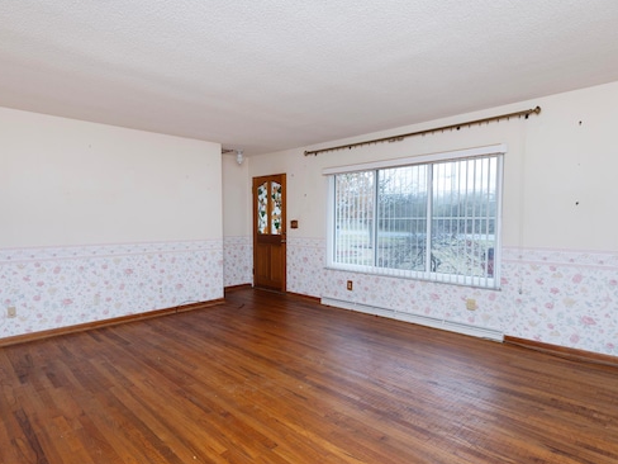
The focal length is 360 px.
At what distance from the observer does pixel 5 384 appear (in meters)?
2.72

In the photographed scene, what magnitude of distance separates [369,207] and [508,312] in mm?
2121

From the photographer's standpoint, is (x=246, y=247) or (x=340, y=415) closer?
(x=340, y=415)

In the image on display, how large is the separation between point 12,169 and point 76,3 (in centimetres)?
266

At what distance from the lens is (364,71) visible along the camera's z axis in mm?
2923

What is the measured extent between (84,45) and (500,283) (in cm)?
430

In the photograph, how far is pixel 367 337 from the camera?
406 cm

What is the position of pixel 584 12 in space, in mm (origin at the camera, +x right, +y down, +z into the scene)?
(1557, -1247, 2207)

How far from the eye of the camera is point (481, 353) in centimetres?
368

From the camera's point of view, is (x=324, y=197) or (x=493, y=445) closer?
(x=493, y=445)

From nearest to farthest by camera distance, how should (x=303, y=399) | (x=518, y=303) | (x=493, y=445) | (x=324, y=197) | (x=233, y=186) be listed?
(x=493, y=445) < (x=303, y=399) < (x=518, y=303) < (x=324, y=197) < (x=233, y=186)

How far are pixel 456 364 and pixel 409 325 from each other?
3.98ft

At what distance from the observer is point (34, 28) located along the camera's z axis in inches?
83.3

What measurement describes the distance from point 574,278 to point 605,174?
978 mm

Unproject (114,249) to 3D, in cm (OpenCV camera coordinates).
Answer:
(-248, 22, 445)

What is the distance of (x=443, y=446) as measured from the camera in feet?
6.98

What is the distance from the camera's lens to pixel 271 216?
6560 mm

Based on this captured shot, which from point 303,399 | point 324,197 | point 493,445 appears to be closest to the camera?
point 493,445

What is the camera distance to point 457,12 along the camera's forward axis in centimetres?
214

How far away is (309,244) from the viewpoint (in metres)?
5.87

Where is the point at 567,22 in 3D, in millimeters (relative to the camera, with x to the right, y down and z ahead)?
(1538, -1250, 2311)

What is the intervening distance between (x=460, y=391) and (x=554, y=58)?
2572 millimetres

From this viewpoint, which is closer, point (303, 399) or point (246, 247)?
point (303, 399)
